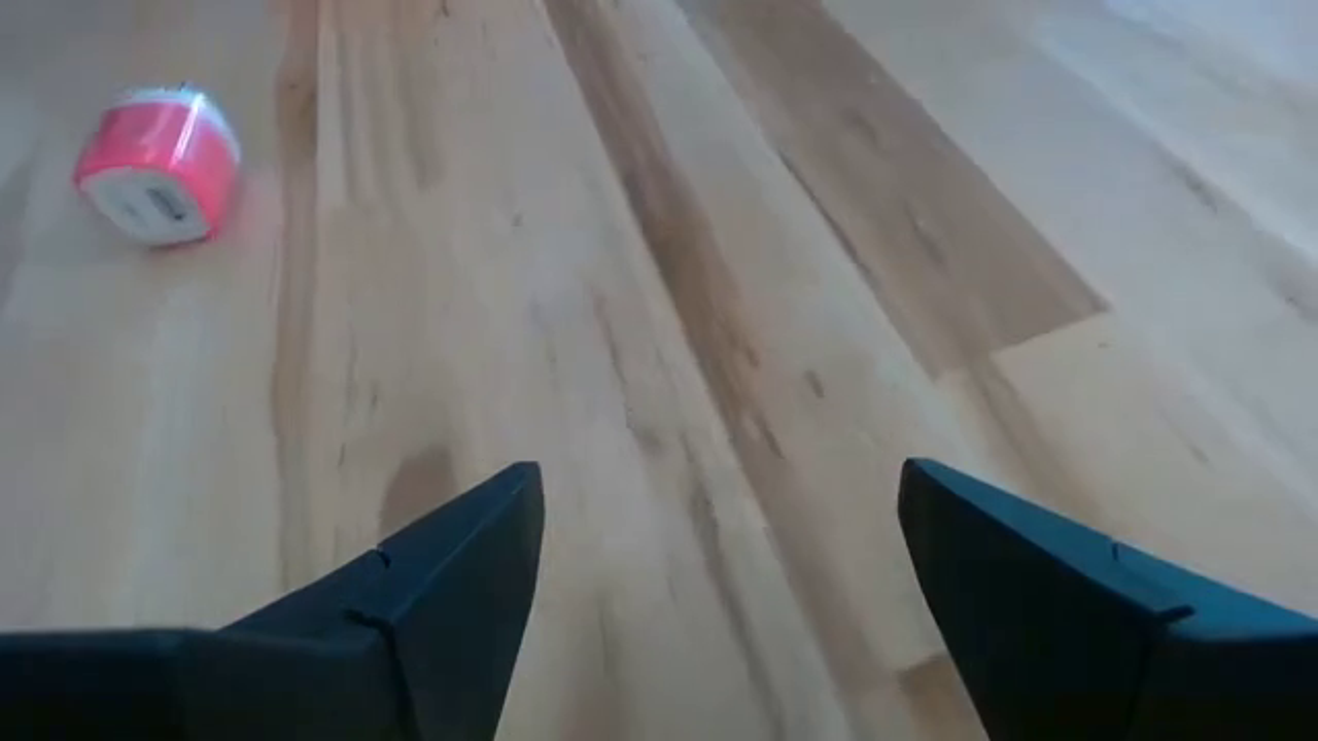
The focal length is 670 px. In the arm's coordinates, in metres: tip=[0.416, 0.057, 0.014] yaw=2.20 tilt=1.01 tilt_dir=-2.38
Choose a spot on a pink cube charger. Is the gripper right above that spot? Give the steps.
Pink cube charger: at (161, 155)
Where the gripper would land: (751, 534)
Offset right in the picture ≈ -0.150 m
Offset up in the picture ≈ 0.103 m
Picture right, in the arm's axes = (cos(yaw), sin(yaw)) = (cos(2.20), sin(2.20)) = (-0.589, 0.808)
Picture up, in the arm's axes = (-sin(yaw), cos(yaw)) = (-0.808, -0.589)
Move = offset right · picture right + offset up · picture up = -0.150 · (-0.589, 0.808) + 0.103 · (-0.808, -0.589) = (0.005, -0.182) m
Goal = tip + move = (0.416, 0.057) + (0.005, -0.182) = (0.421, -0.125) m
Length of the move = √(0.005² + (-0.182)²) = 0.182 m
Lined up (within 0.02 m)? 0.182 ≥ 0.02, so no
